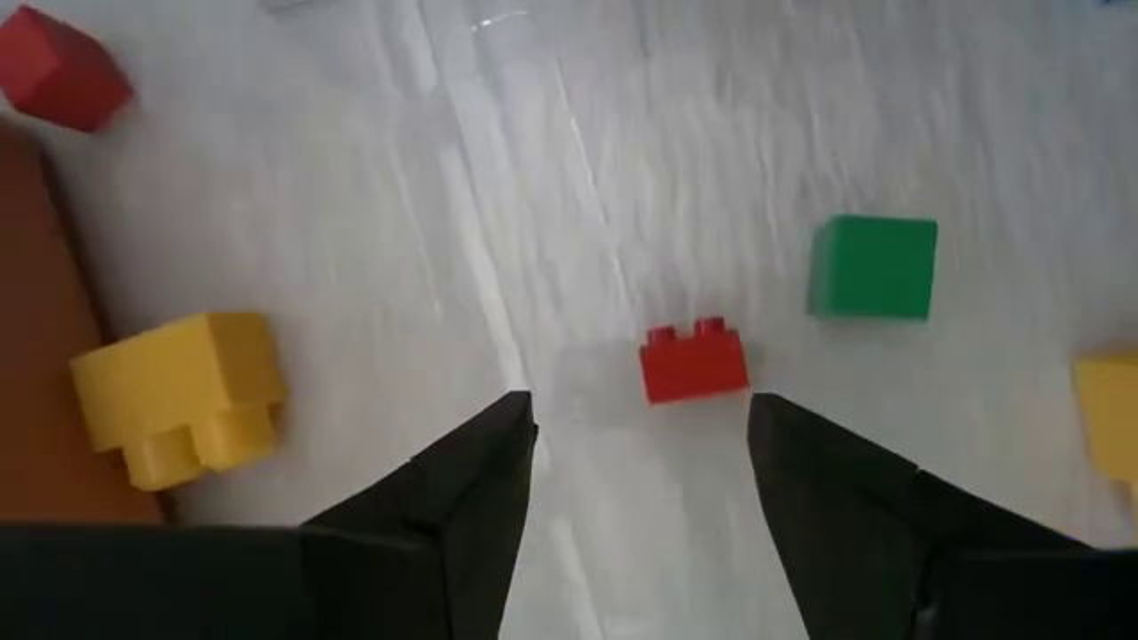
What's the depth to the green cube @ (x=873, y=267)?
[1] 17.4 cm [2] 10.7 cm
1
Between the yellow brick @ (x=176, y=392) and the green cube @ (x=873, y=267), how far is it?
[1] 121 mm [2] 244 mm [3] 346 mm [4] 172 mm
2
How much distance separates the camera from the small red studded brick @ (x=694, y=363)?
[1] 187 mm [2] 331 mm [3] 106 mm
1
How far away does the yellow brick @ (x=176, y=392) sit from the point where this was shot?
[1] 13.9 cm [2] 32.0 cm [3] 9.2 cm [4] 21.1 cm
4
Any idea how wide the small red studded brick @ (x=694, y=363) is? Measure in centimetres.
2.1 cm
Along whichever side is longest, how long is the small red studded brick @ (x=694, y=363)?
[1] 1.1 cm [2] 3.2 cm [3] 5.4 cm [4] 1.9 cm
2
